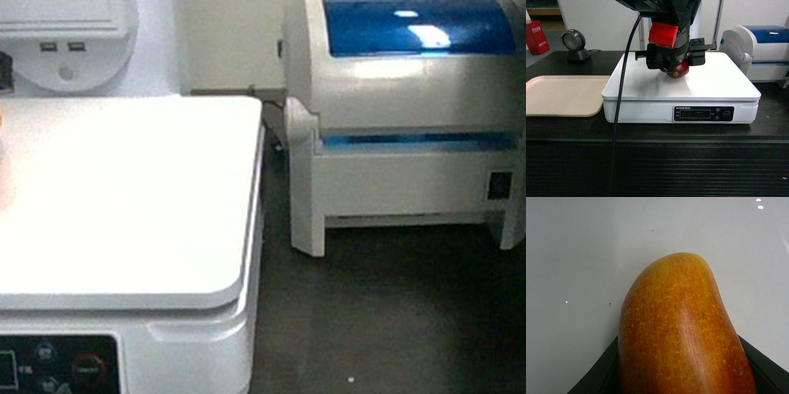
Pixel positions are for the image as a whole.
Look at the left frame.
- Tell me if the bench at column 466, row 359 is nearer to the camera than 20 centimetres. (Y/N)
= N
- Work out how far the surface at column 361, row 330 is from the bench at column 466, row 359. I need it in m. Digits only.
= 0.068
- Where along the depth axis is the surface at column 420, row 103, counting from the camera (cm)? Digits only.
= 48.9
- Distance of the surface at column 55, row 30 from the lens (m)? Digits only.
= 0.618
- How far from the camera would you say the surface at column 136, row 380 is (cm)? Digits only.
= 36.3
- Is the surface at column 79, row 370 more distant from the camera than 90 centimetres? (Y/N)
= N
